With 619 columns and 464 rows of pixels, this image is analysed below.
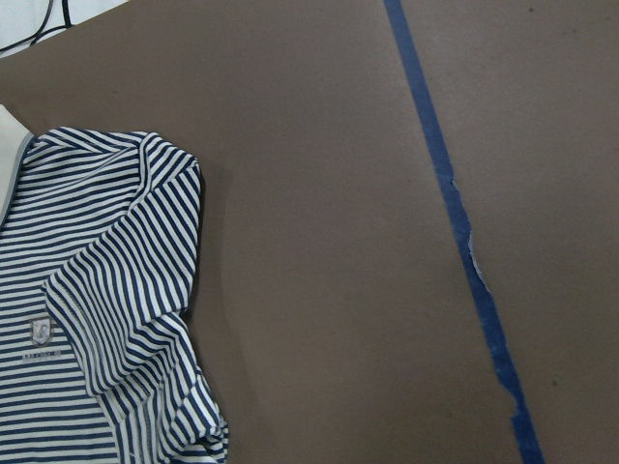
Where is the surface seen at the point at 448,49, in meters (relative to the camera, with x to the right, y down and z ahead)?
(0.086, -0.113, 0.280)

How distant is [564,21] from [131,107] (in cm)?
29.9

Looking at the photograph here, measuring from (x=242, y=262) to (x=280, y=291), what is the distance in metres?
0.03

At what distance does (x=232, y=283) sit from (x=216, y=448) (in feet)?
0.32

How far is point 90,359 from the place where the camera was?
29.4 centimetres

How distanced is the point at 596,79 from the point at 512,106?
47 mm

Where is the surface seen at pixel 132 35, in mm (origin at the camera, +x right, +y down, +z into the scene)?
(-142, -155, 354)

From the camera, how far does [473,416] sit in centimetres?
23.5

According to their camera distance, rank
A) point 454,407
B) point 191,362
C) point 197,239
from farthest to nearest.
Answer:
point 197,239, point 191,362, point 454,407

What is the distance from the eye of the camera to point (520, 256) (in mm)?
245

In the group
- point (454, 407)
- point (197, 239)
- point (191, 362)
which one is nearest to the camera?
point (454, 407)

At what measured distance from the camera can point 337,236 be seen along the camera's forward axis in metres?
0.28

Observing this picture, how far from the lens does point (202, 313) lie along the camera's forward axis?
0.29 m

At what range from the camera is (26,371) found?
1.034 feet

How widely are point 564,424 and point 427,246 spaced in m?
0.11

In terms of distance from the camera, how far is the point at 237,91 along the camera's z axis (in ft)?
1.04

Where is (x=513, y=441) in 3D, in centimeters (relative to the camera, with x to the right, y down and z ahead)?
(10.3, 10.8, 22.8)

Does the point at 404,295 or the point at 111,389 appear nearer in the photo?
the point at 404,295

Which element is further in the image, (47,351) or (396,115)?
(47,351)

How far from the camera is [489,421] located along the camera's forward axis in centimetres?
23.3

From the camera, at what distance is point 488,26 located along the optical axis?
276 mm

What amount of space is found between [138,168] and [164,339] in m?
0.12
